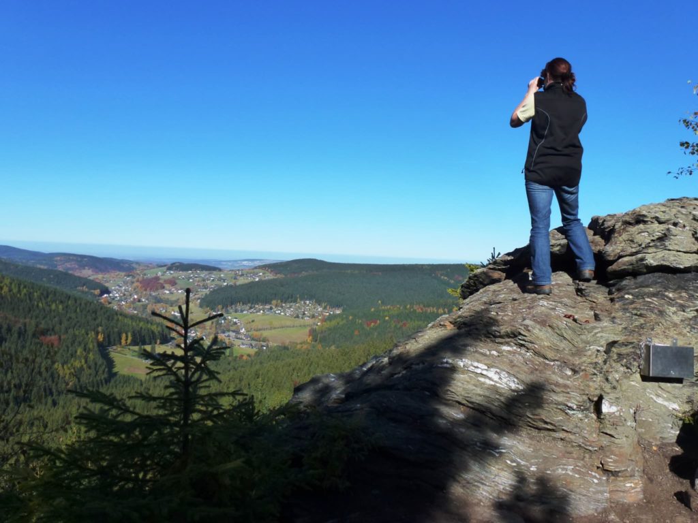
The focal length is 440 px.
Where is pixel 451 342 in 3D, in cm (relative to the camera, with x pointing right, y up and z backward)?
(186, -146, -800)

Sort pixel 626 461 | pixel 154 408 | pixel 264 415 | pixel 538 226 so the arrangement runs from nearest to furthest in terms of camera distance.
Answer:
1. pixel 154 408
2. pixel 264 415
3. pixel 626 461
4. pixel 538 226

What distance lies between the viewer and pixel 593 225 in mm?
12008

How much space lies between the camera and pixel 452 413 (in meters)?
6.29

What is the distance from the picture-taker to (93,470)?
376 centimetres

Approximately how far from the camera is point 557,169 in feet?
26.9

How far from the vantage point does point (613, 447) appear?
20.1 ft

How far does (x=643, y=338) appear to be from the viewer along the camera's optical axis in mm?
7508

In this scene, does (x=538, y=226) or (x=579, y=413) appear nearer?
(x=579, y=413)

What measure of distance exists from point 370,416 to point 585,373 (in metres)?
3.71

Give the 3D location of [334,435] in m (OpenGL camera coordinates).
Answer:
(-0.17, -2.01, -5.09)

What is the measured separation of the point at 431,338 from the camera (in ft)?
28.2

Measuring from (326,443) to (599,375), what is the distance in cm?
474

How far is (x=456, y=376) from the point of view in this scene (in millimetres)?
6875

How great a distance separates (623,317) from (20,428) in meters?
17.2

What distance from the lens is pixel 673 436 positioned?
6535 millimetres

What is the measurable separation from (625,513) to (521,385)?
1.96 meters

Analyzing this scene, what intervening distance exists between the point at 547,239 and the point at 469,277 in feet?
17.1

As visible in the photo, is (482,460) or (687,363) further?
(687,363)

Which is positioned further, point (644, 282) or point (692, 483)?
point (644, 282)

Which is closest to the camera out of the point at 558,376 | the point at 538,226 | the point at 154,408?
the point at 154,408

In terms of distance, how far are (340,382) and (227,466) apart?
5303mm

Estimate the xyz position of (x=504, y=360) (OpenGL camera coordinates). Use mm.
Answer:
(2557, -1635, -7277)
